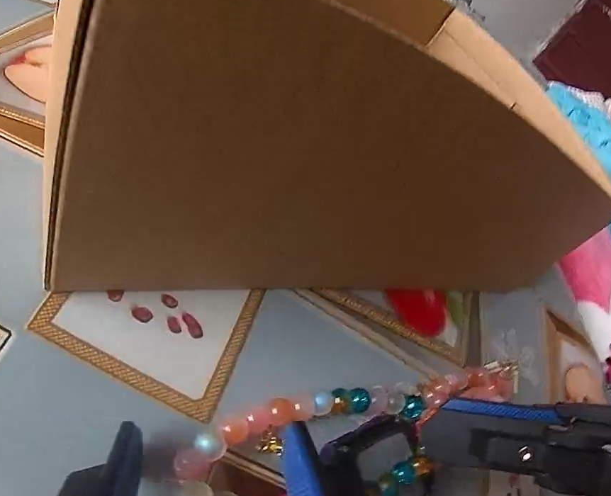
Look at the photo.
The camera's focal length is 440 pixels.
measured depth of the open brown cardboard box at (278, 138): 10.2 centimeters.
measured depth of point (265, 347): 15.7 centimeters.
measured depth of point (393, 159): 12.0 centimeters.
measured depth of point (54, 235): 10.4 centimeters.
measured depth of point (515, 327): 27.6 centimeters.
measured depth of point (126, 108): 8.1 centimeters.
